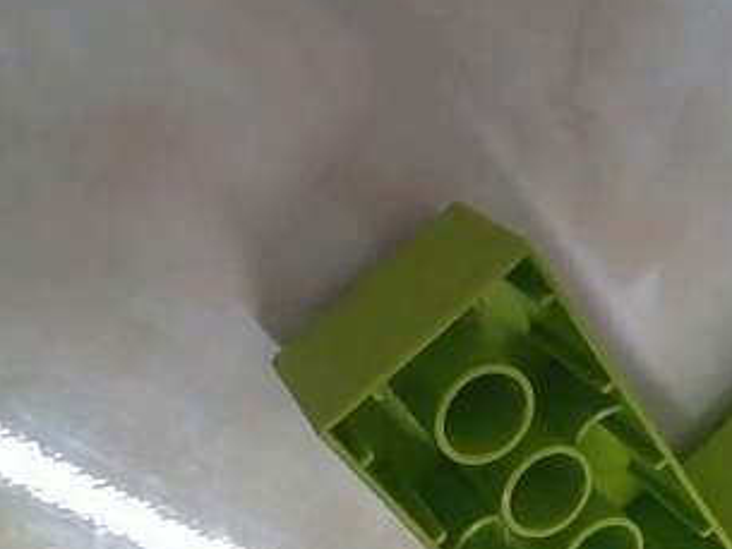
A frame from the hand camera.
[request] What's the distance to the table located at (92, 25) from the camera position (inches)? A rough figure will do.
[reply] 4 inches
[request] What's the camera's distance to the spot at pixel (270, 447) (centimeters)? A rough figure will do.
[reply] 13 centimeters
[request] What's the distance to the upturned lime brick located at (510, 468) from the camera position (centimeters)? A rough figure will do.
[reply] 12 centimeters
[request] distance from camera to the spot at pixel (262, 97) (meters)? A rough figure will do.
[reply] 0.11 meters
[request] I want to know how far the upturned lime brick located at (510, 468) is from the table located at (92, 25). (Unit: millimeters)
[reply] 72 millimeters
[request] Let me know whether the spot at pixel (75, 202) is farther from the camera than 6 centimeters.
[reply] yes
